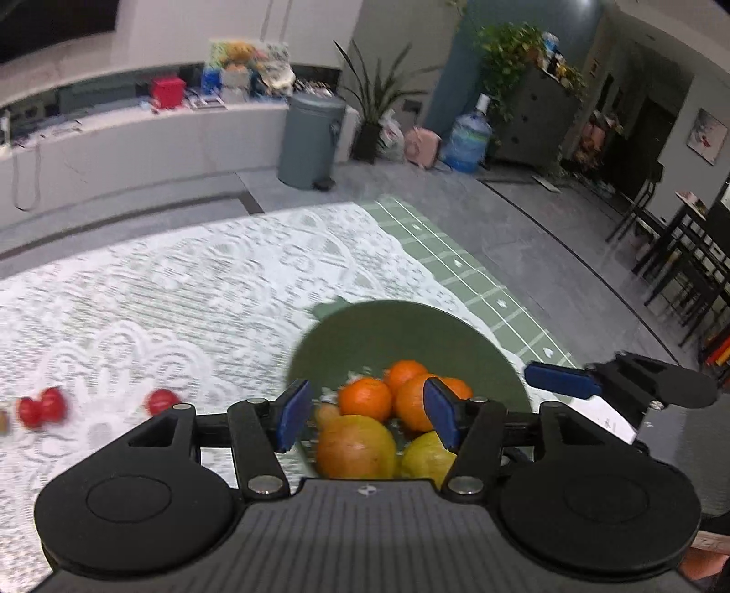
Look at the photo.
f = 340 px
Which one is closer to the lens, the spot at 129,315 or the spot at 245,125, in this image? The nearer one is the spot at 129,315.
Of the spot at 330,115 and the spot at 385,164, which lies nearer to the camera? The nearer one is the spot at 330,115.
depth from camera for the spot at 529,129 I'd estimate 2.39 m.
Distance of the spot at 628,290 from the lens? It's roughly 1.72 m from the lens.
